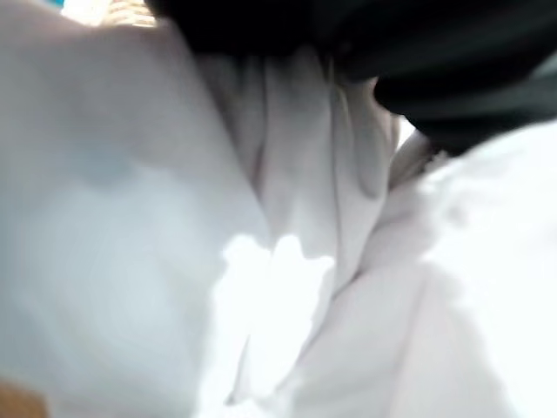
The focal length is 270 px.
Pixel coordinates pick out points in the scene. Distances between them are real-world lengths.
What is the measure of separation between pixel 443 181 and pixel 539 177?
42 millimetres

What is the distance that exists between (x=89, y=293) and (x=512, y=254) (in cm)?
11.4

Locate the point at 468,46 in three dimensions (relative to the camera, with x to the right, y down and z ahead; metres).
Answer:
(0.036, -0.034, 0.053)

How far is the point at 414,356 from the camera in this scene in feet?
0.265

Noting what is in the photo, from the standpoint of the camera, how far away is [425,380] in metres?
0.078

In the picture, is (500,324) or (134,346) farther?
(500,324)

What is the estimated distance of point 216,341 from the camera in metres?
0.069

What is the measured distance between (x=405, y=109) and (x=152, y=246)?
0.076 metres

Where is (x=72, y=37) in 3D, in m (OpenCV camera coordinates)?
(-0.049, -0.043, 0.063)

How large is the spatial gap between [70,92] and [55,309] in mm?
46

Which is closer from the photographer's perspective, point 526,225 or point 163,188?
point 163,188

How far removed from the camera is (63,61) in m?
0.060

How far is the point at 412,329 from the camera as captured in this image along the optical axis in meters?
0.082

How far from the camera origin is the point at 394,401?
7.9cm

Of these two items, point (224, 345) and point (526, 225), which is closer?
point (224, 345)

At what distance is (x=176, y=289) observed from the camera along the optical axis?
6.4cm

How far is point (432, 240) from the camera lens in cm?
8.1

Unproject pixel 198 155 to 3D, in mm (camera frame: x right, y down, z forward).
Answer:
(-21, -17, 67)

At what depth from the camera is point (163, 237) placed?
0.205ft
